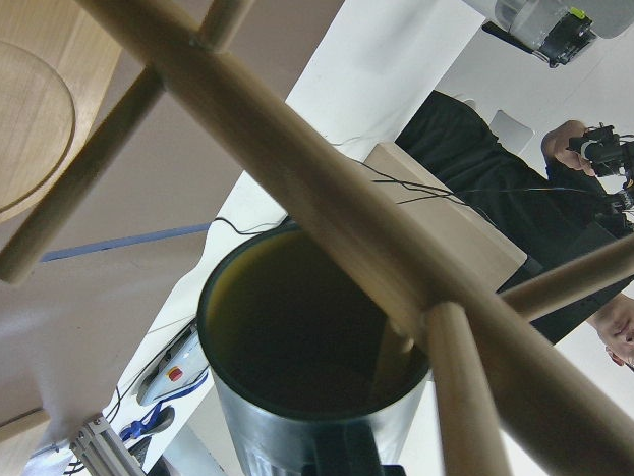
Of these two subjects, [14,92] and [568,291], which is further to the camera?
[14,92]

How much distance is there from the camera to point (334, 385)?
19.7 centimetres

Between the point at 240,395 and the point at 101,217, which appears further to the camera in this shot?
the point at 101,217

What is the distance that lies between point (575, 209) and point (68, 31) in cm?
133.8

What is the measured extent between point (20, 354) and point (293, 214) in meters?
0.413

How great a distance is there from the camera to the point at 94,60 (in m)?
0.269

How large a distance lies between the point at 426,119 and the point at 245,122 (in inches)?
49.21

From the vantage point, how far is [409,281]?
0.401 feet

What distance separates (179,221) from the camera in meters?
0.471

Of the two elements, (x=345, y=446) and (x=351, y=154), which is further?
(x=351, y=154)

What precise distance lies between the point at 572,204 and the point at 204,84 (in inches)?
53.75

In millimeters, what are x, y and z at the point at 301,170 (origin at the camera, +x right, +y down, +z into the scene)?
(-4, -19, 135)

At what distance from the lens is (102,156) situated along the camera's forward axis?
0.492 ft

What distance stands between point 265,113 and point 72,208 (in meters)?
0.067

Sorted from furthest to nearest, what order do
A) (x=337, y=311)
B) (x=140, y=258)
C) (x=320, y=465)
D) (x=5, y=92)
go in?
(x=140, y=258) → (x=5, y=92) → (x=337, y=311) → (x=320, y=465)

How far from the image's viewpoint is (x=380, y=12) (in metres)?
0.679

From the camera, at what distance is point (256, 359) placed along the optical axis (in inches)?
7.37

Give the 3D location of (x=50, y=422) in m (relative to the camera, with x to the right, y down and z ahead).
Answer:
(-0.331, 0.229, 0.586)

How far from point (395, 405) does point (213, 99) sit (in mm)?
104

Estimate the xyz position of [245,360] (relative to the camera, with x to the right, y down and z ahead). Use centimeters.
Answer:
(-2.7, 4.7, 18.2)

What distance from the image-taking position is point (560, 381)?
4.32 inches

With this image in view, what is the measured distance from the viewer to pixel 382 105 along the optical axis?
92.3 centimetres

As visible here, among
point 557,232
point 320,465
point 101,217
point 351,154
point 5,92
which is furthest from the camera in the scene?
point 557,232
